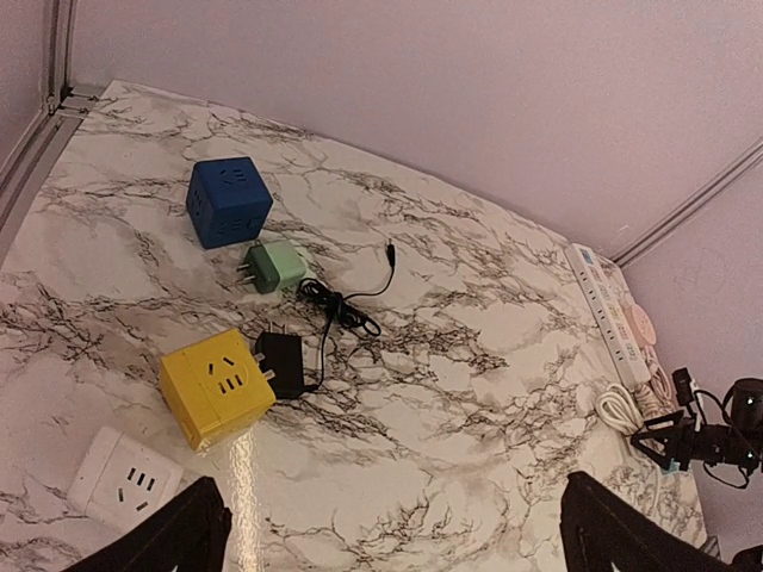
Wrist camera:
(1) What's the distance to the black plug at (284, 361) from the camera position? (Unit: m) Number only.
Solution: 0.307
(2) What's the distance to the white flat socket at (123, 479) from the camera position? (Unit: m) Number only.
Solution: 0.176
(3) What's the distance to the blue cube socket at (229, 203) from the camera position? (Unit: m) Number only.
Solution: 0.318
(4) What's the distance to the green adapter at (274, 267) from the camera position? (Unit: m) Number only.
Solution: 0.347
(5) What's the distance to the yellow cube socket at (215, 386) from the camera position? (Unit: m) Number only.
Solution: 0.235
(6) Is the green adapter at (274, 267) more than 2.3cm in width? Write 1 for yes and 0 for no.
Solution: 1
